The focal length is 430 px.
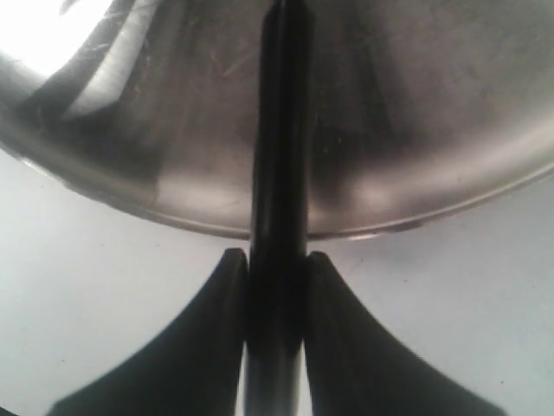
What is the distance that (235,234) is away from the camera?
13.6 centimetres

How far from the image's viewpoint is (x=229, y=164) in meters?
0.13

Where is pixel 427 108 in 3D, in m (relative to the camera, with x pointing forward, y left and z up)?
(0.118, -0.042, 0.022)

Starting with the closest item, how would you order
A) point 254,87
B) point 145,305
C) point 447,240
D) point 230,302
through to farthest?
point 230,302 → point 254,87 → point 447,240 → point 145,305

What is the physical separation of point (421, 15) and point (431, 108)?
0.96 inches

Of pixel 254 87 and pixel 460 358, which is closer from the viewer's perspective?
pixel 254 87

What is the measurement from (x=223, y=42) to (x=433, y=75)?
5.7cm

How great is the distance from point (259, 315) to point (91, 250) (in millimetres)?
85

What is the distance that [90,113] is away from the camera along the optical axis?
0.13 meters

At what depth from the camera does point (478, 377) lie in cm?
15.9

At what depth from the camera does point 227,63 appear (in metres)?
0.12

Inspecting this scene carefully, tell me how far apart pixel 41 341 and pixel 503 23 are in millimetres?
200

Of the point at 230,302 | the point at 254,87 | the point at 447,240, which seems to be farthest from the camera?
the point at 447,240

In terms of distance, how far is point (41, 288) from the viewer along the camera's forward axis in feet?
0.55

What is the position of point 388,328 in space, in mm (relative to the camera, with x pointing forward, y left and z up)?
(155, -41, -50)

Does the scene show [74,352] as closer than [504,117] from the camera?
No

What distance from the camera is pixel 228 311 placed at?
0.09 meters

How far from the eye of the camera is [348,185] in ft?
0.42

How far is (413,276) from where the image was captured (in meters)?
0.15

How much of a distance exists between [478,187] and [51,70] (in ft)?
0.43

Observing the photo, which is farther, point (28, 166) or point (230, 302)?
point (28, 166)

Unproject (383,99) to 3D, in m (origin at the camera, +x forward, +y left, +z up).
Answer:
(0.118, -0.030, 0.025)
